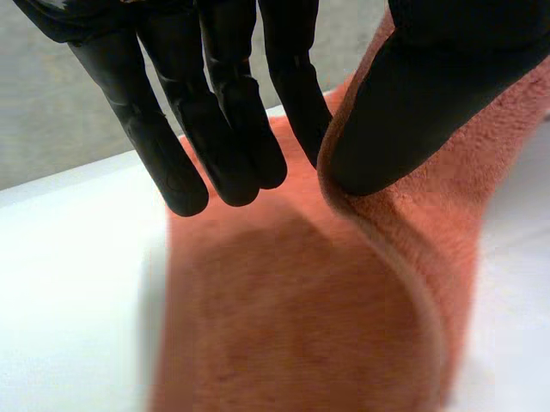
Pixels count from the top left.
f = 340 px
The spot at pixel x=22, y=80 — depth? Answer in a sentence.
Along the camera's viewing axis, the spot at pixel x=22, y=80 is 51.2 cm out.

I want to know how far the spot at pixel x=26, y=63 is from the spot at pixel x=364, y=43. Answer in a sentence.
From the spot at pixel x=26, y=63 to the spot at pixel x=364, y=43 it is 57.2 cm.

Say which is more distant from the camera: the spot at pixel x=24, y=141 or the spot at pixel x=364, y=43. Answer in a sentence.
Of the spot at pixel x=24, y=141 and the spot at pixel x=364, y=43, the one sitting further away is the spot at pixel x=364, y=43.

Let me know the depth of the spot at pixel x=26, y=63. Answer in a sentence.
In this image, the depth of the spot at pixel x=26, y=63 is roughly 50.6 cm.

What's the camera's distance to the spot at pixel x=261, y=35? Answer in a sentence.
The distance from the camera to the spot at pixel x=261, y=35 is 58.6 cm.

Say the depth of the spot at pixel x=58, y=116. Answer in a sentence.
As far as I can tell, the spot at pixel x=58, y=116 is 54.1 cm from the camera.

